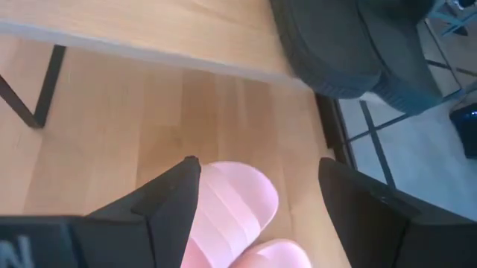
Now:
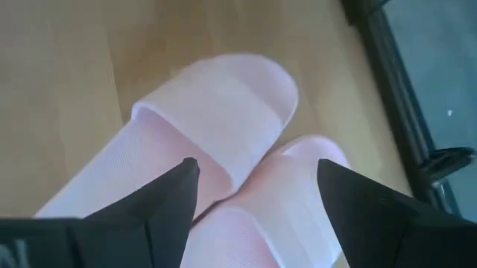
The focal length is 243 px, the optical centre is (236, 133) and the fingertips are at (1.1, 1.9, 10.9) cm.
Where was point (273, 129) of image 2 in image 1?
[252, 229]
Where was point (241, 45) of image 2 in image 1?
[240, 155]
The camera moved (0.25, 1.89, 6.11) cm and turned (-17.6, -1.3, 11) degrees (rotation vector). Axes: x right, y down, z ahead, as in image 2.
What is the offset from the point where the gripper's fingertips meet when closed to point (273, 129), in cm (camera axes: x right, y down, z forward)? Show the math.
In image 1: (252, 229)
Lens distortion: small, but the shift is too small to rely on once the turn is undone
Estimated depth ≈ 20.6 cm
Right of the camera = (x − centre x) × depth ÷ focal length = (273 − 236) × 20.6 ÷ 243 = 3.1 cm
Down from the camera = (y − centre y) × depth ÷ focal length = (129 − 133) × 20.6 ÷ 243 = -0.3 cm
Offset = (right, down, depth) − fingertips = (3.1, -0.3, 20.6) − (1.1, 1.9, 10.9) = (2.0, -2.2, 9.7) cm
Between the fingers? no
